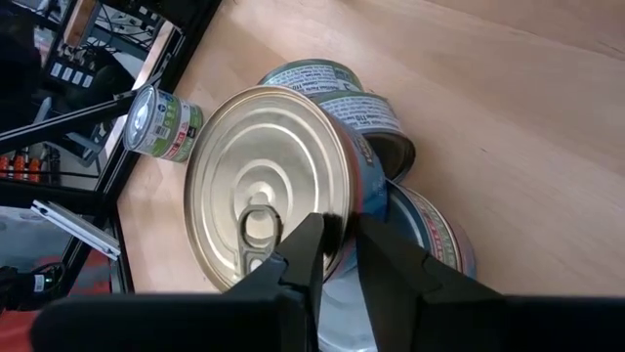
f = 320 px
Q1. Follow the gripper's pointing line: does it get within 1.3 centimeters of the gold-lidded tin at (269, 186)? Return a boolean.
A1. false

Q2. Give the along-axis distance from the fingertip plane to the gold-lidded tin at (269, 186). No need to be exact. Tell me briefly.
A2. 2 centimeters forward.

